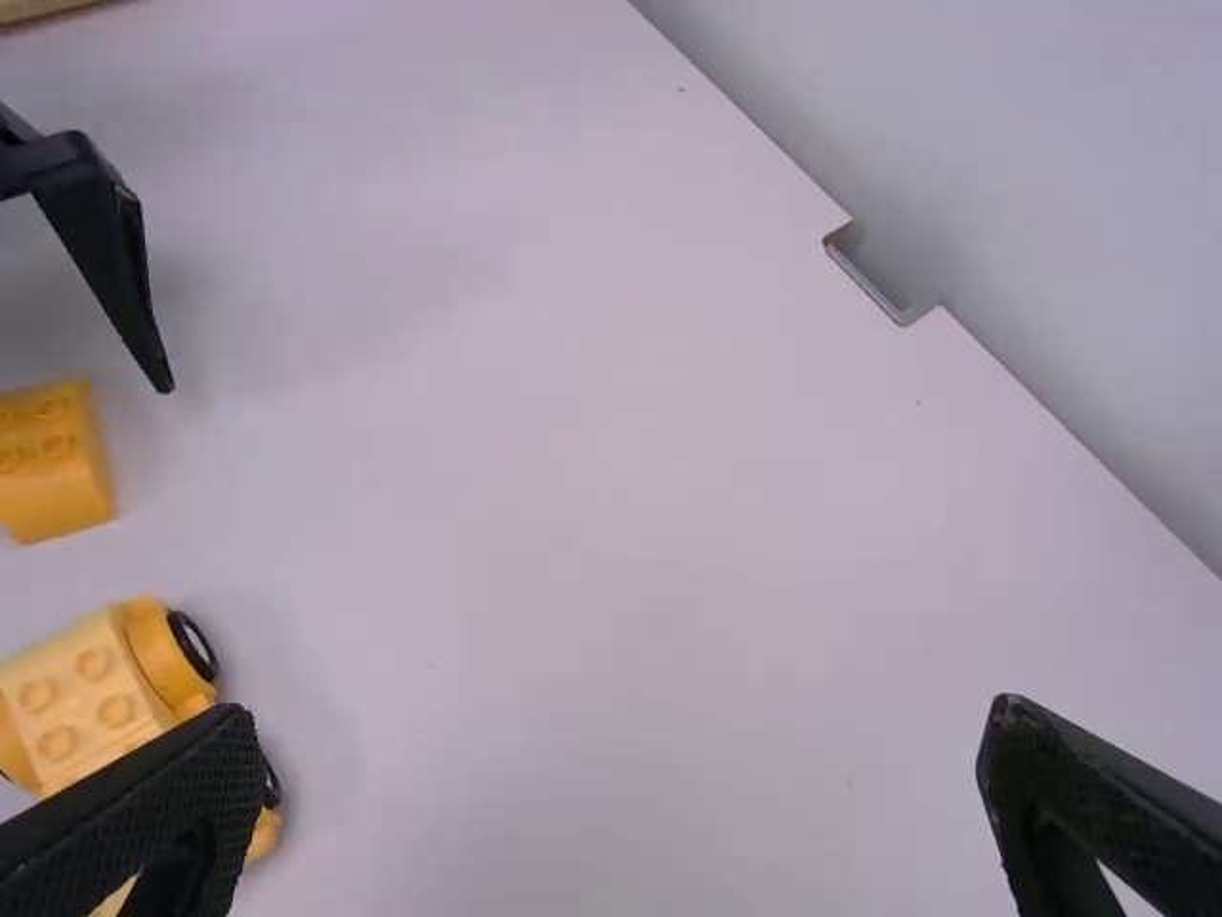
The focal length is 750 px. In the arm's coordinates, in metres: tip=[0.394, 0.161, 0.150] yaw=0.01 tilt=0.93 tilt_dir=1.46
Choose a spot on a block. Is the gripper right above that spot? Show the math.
Block: at (58, 491)
Where the gripper would land: (535, 808)
Gap right in the image ~ -0.176 m
Gap up in the image ~ 0.101 m
Image right, in the arm's axes = (cos(yaw), sin(yaw)) = (cos(0.01), sin(0.01)) = (1.000, 0.010)
Image up, in the arm's axes = (-sin(yaw), cos(yaw)) = (-0.010, 1.000)
Move = gap right * image right + gap up * image up = -0.176 * (1.000, 0.010) + 0.101 * (-0.010, 1.000) = (-0.177, 0.099) m
Goal = tip + move = (0.394, 0.161) + (-0.177, 0.099) = (0.217, 0.260) m
Distance to move = sqrt((-0.177)**2 + 0.099**2) = 0.203 m
Lined up (within 0.02 m)? 0.203 >= 0.02, so no
